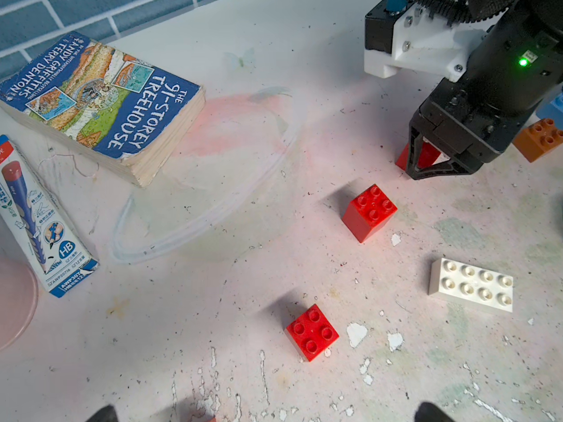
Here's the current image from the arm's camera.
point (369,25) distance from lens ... 24.8 cm
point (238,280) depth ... 29.1 cm
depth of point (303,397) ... 25.1 cm
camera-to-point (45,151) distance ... 34.6 cm
